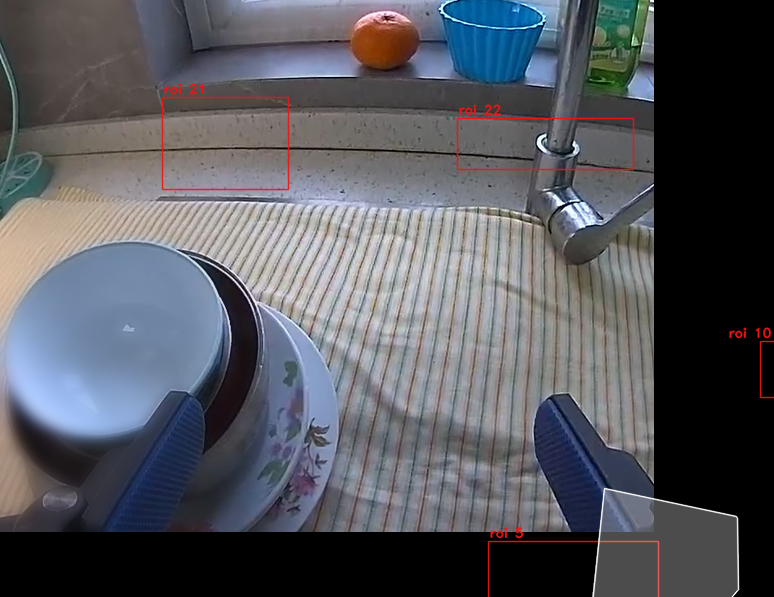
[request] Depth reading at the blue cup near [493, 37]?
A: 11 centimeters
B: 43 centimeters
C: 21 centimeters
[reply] B
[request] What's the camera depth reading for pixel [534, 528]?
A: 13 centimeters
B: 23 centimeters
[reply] B
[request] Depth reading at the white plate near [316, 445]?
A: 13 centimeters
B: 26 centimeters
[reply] B
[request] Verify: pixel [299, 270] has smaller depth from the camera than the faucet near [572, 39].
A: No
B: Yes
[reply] A
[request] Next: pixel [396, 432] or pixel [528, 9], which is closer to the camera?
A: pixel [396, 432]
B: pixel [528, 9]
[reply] A
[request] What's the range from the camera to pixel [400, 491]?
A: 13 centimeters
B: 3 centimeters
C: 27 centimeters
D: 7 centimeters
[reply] C
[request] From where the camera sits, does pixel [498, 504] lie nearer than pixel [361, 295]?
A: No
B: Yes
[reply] B
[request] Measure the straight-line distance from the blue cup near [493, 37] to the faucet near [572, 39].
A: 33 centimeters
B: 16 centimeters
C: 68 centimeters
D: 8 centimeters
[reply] B
